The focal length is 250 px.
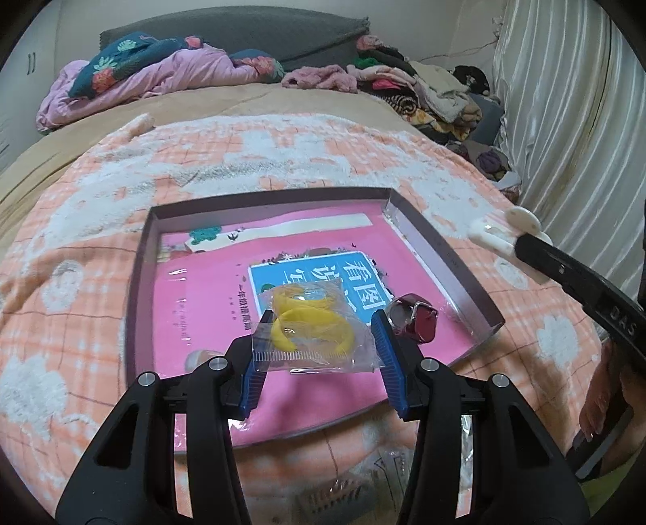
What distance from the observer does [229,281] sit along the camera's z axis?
0.21 metres

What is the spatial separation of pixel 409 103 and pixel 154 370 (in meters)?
1.68

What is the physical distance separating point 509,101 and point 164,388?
6.972 ft

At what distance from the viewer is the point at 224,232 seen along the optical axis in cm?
25.5

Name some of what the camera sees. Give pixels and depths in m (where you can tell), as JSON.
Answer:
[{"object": "orange checked blanket", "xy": [81, 250]}, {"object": "bagged yellow bangles", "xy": [313, 323]}, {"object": "pink-lined tray", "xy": [139, 291], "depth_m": 0.159}]

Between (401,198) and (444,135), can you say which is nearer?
(401,198)

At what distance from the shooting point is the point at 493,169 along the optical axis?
3.869 feet

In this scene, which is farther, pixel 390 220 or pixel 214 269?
pixel 390 220

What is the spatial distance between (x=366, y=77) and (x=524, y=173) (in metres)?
1.25

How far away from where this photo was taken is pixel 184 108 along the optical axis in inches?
25.38

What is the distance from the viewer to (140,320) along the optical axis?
14.6cm

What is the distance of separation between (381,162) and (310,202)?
0.27 m

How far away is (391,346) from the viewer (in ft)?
0.29

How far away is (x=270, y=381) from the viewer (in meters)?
0.16

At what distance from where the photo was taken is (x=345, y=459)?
12.8 centimetres

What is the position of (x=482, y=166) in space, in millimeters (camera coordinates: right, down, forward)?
(966, -545, 1204)

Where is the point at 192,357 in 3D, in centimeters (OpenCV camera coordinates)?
(-7.9, 6.1, 12.8)

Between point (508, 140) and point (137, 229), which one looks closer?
point (137, 229)
